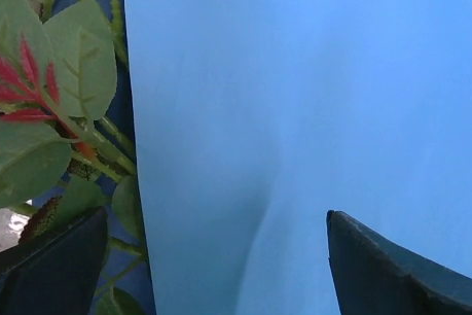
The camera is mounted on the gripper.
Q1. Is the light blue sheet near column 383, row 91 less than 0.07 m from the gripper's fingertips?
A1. No.

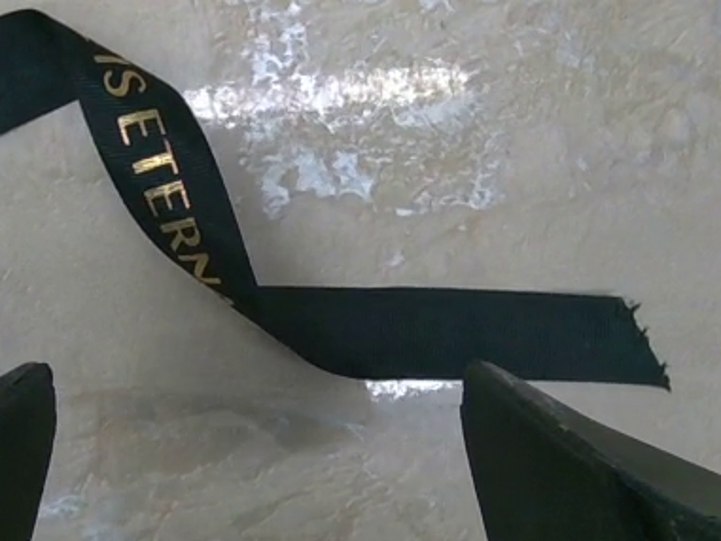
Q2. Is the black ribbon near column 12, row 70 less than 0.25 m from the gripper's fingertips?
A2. Yes.

